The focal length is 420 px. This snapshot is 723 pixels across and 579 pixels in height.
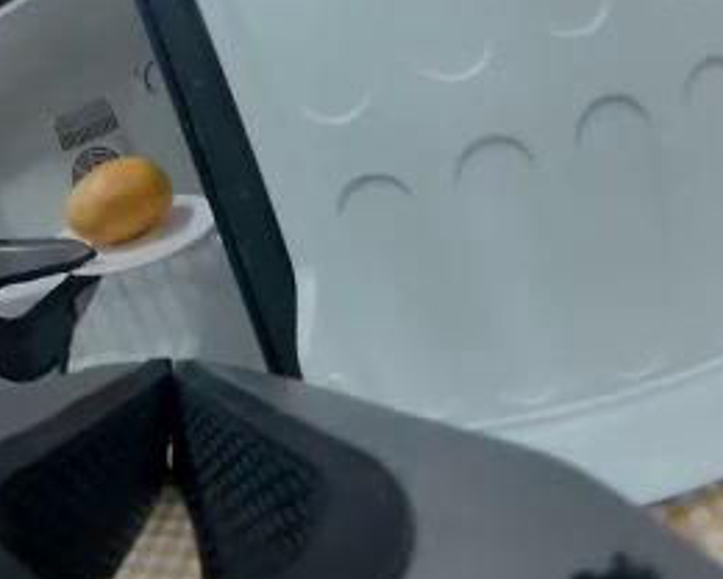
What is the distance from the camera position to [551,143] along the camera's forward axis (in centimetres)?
18.9

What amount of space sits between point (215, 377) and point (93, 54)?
412 mm

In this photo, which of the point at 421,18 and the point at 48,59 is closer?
the point at 421,18

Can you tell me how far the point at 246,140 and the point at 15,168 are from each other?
17.35 inches

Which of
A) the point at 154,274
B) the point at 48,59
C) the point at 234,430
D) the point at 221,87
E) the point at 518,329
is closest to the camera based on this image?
the point at 234,430

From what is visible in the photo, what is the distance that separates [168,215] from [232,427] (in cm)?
30.2

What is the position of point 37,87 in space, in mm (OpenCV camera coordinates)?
(-348, -211, 330)

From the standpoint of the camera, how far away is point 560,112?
0.183 m

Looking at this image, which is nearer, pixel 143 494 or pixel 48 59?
pixel 143 494

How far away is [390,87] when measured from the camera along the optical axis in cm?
18.5

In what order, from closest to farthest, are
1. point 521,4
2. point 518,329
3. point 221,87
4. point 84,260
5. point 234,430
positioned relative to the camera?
point 234,430
point 521,4
point 221,87
point 518,329
point 84,260

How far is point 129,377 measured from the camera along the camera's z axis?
0.312 feet

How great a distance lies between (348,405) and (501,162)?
0.141 m

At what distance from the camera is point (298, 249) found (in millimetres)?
220

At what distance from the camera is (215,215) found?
0.729ft

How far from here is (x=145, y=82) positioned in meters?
0.395

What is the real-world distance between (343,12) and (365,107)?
0.150ft

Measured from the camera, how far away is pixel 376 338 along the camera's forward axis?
9.30 inches

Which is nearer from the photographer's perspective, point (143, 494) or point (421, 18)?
point (143, 494)

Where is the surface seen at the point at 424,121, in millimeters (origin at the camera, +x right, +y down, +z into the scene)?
(32, -73, 191)

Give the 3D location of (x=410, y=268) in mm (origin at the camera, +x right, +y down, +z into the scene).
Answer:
(24, -10, 220)

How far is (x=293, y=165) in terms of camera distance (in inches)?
8.00

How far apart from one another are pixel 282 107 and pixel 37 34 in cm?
25.9
